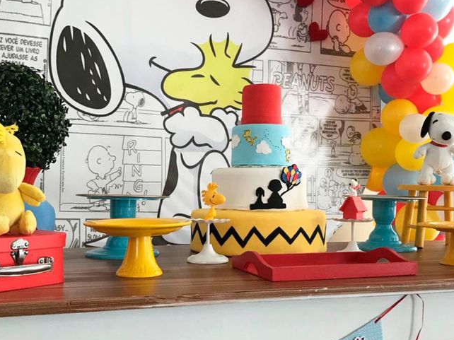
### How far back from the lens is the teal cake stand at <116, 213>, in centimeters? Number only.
219.1

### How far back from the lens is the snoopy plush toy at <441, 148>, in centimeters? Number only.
232.8

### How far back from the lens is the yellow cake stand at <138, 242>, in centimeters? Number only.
185.3

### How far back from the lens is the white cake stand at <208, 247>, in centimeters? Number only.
207.8

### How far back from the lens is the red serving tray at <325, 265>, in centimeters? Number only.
188.7

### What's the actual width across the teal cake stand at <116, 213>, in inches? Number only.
10.2

